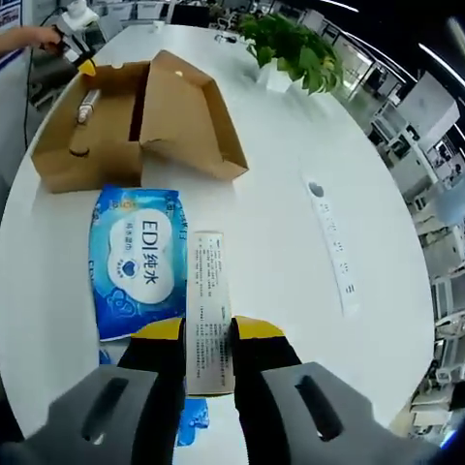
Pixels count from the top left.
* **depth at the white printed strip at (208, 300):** 5 inches
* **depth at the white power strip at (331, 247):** 13 inches
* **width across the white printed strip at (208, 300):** 1 inch
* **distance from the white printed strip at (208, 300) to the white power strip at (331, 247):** 12 inches
